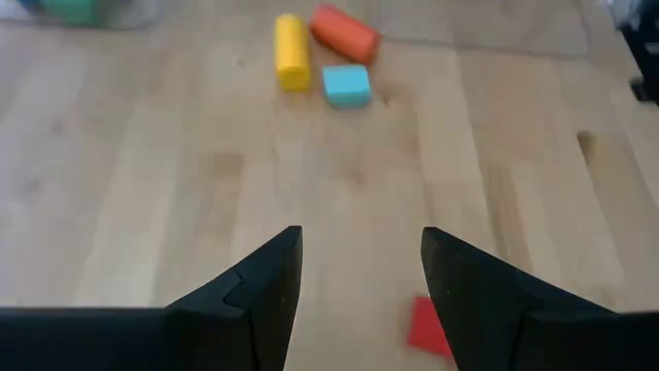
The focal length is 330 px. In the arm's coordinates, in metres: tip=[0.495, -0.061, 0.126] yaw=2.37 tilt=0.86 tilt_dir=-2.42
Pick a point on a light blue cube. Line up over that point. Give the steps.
Light blue cube: at (346, 85)
Where the gripper would land: (332, 310)
Error right in the image ≈ 0.009 m
Error up in the image ≈ 0.170 m
Image right, in the arm's axes = (cos(yaw), sin(yaw)) = (cos(2.37), sin(2.37)) = (-0.717, 0.697)
Image up, in the arm's axes = (-sin(yaw), cos(yaw)) = (-0.697, -0.717)
Move = error right · image right + error up · image up = 0.009 · (-0.717, 0.697) + 0.170 · (-0.697, -0.717) = (-0.125, -0.116) m
Goal = tip + move = (0.495, -0.061) + (-0.125, -0.116) = (0.370, -0.177) m
Distance to move = √((-0.125)² + (-0.116)²) = 0.171 m
Lined up to begin with (within 0.02 m)? 0.171 ≥ 0.02, so no
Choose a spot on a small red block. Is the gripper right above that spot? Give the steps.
Small red block: at (424, 329)
Where the gripper would land: (332, 310)
Error right in the image ≈ 0.053 m
Error up in the image ≈ -0.014 m
Image right, in the arm's axes = (cos(yaw), sin(yaw)) = (cos(2.37), sin(2.37)) = (-0.717, 0.697)
Image up, in the arm's axes = (-sin(yaw), cos(yaw)) = (-0.697, -0.717)
Move = error right · image right + error up · image up = 0.053 · (-0.717, 0.697) + (-0.014) · (-0.697, -0.717) = (-0.028, 0.047) m
Goal = tip + move = (0.495, -0.061) + (-0.028, 0.047) = (0.467, -0.014) m
Distance to move = √((-0.028)² + 0.047²) = 0.055 m
Lined up (within 0.02 m)? 0.055 ≥ 0.02, so no
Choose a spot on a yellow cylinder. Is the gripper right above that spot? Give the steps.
Yellow cylinder: at (291, 51)
Where the gripper would land: (332, 310)
Error right in the image ≈ -0.036 m
Error up in the image ≈ 0.195 m
Image right, in the arm's axes = (cos(yaw), sin(yaw)) = (cos(2.37), sin(2.37)) = (-0.717, 0.697)
Image up, in the arm's axes = (-sin(yaw), cos(yaw)) = (-0.697, -0.717)
Move = error right · image right + error up · image up = -0.036 · (-0.717, 0.697) + 0.195 · (-0.697, -0.717) = (-0.110, -0.165) m
Goal = tip + move = (0.495, -0.061) + (-0.110, -0.165) = (0.385, -0.226) m
Distance to move = √((-0.110)² + (-0.165)²) = 0.198 m
Lined up (within 0.02 m)? 0.198 ≥ 0.02, so no
